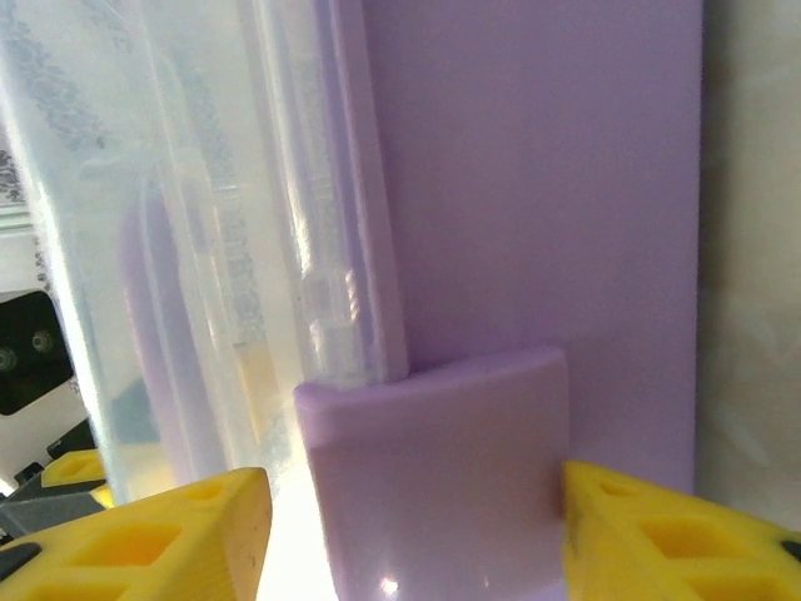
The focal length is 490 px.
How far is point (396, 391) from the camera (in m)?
0.082
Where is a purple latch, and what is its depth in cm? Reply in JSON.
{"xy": [432, 482], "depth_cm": 8.5}
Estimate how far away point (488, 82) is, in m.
0.082
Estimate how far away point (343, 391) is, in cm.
8.4
